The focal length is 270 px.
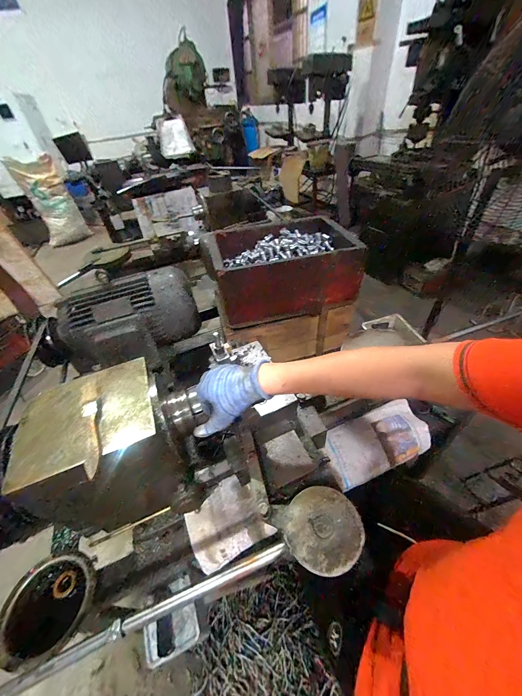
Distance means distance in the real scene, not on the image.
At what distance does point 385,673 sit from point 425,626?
0.367 ft

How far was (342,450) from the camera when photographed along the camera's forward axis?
569 millimetres

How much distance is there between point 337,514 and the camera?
14.46 inches

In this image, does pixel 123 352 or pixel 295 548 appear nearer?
pixel 295 548

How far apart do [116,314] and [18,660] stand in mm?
572

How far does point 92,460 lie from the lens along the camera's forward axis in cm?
31.3

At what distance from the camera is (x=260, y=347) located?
1.895ft

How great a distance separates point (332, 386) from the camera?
36.3cm

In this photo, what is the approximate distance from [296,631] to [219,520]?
0.67 metres

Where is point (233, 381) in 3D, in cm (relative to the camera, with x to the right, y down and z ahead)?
(-3.8, 4.7, 37.5)

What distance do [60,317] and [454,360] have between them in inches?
29.43

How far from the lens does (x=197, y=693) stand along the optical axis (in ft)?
2.68

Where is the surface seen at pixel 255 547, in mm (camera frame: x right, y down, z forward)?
(-11, 389, 529)

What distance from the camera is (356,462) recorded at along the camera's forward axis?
0.56 m

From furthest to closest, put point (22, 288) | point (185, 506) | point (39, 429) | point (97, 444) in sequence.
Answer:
point (22, 288) → point (185, 506) → point (39, 429) → point (97, 444)

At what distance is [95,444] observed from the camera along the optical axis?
13.00 inches

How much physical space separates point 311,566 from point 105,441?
0.978 feet

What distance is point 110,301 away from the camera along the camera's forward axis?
24.69 inches

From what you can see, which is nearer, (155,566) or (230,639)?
(155,566)

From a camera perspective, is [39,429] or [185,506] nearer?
[39,429]

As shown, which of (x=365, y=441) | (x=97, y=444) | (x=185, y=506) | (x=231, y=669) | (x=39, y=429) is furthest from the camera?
(x=231, y=669)

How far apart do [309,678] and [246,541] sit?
665mm

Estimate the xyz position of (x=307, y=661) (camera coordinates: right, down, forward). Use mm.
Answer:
(138, 929, 805)
